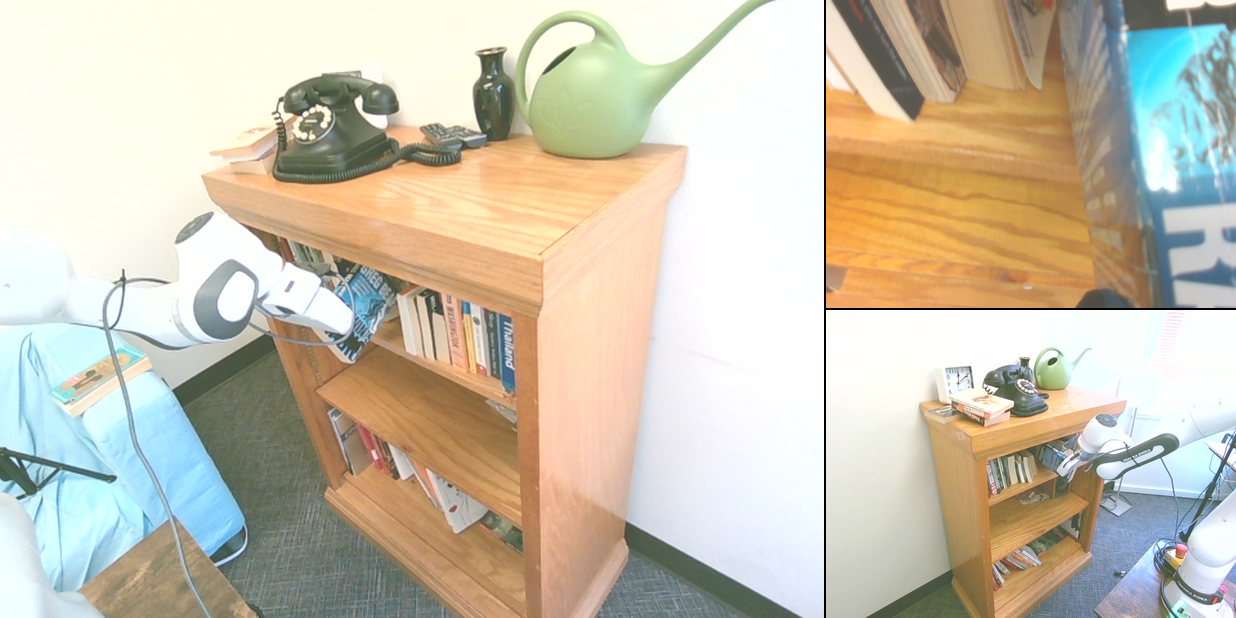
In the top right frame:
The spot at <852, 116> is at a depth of 0.177 metres.
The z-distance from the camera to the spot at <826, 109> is 0.177 metres.
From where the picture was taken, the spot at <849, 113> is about 0.178 metres away.
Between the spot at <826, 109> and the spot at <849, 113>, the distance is 0.010 metres.
